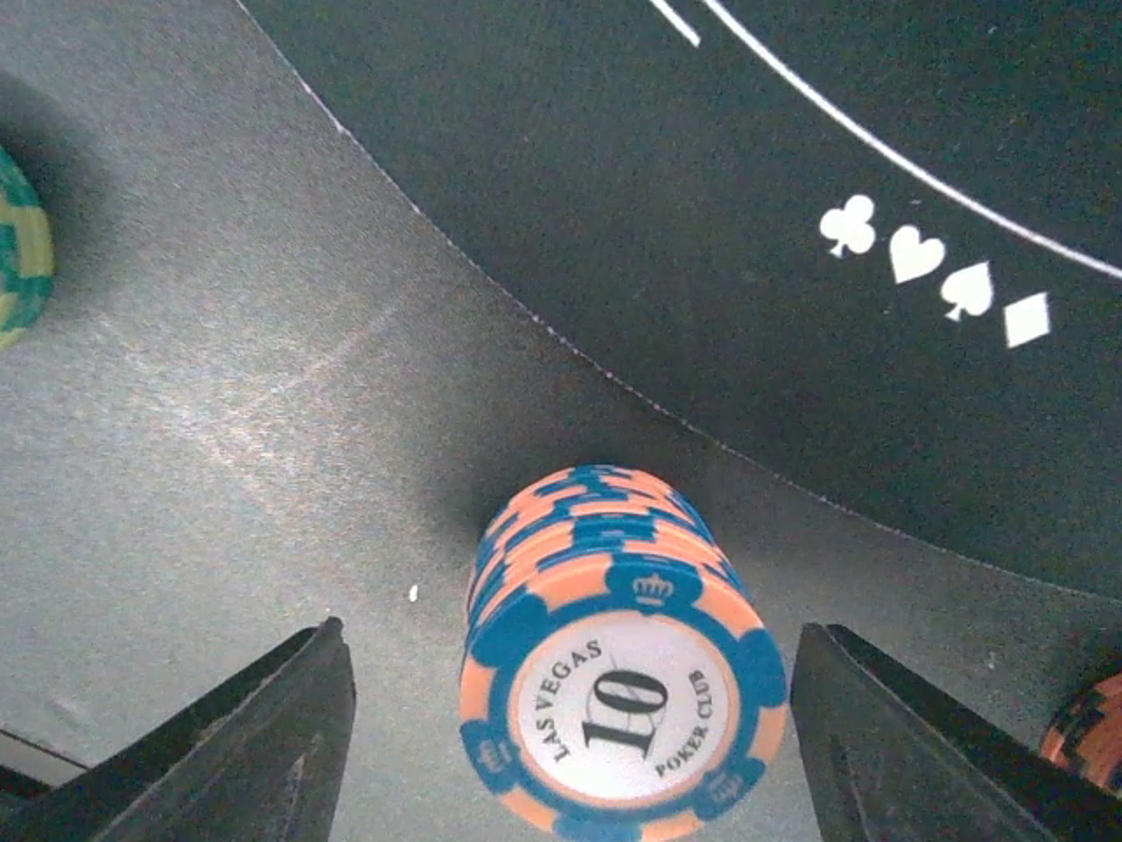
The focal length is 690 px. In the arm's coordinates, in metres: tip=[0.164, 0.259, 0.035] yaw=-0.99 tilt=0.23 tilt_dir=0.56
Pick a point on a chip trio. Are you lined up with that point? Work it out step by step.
Chip trio: at (624, 683)
Spot straight below the gripper: (573, 662)
Gap right in the picture ≈ 0.006 m
Gap up in the picture ≈ 0.006 m, ignoring height (the point only appears below the landing spot because of the viewpoint)
Picture right, in the arm's axes = (cos(yaw), sin(yaw)) = (cos(-0.99), sin(-0.99)) = (0.549, -0.836)
Picture up, in the arm's axes = (-sin(yaw), cos(yaw)) = (0.836, 0.549)
Move = gap right * picture right + gap up * picture up = 0.006 * (0.549, -0.836) + 0.006 * (0.836, 0.549) = (0.008, -0.002) m
Target = tip + move = (0.164, 0.259) + (0.008, -0.002) = (0.172, 0.257) m
Distance to move = sqrt(0.008^2 + (-0.002)^2) = 0.008 m
Lined up (within 0.02 m)? 0.008 < 0.02, so yes
